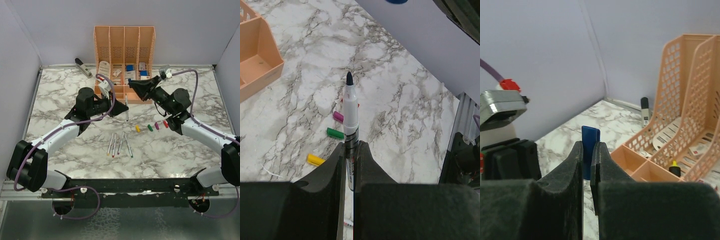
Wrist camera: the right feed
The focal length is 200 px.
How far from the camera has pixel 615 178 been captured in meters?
0.08

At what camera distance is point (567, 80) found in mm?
777

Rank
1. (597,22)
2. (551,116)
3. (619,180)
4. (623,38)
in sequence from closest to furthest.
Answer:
(619,180) → (623,38) → (597,22) → (551,116)

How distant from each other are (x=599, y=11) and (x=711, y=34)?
392 mm

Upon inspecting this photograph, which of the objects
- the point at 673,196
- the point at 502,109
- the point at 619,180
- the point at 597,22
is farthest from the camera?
the point at 597,22

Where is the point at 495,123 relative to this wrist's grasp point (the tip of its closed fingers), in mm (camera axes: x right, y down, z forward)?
(-93, -16, 38)

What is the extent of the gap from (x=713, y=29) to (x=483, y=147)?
498mm

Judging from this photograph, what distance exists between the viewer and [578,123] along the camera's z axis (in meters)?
0.77

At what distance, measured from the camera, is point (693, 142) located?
21.42 inches

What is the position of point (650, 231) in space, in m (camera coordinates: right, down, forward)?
(0.008, 0.017, 0.029)

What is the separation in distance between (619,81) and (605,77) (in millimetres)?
90

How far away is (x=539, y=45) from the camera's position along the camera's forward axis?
66.8 cm

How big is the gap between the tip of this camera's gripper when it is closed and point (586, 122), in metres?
0.61

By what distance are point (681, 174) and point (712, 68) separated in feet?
0.88

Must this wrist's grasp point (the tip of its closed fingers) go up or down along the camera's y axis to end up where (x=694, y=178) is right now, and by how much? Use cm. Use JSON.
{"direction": "down", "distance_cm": 10.6}

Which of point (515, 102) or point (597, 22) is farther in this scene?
point (597, 22)

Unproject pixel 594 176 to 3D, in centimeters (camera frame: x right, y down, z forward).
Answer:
(-0.2, 2.4, 8.3)

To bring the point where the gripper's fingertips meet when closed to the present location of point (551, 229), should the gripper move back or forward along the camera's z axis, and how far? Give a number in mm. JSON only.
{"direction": "back", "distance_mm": 104}

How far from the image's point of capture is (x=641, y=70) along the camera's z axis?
67.0 cm

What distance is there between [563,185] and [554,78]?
0.71m

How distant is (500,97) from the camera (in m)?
0.18

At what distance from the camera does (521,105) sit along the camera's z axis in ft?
0.63

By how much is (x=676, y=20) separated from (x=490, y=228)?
22.47 inches

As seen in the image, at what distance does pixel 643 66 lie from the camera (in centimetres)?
65.6

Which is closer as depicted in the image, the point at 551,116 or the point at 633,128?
the point at 633,128

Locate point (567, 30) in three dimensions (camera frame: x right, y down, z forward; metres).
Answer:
(-0.119, -0.326, 0.712)

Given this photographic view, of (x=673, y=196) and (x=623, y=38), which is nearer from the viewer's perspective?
(x=673, y=196)
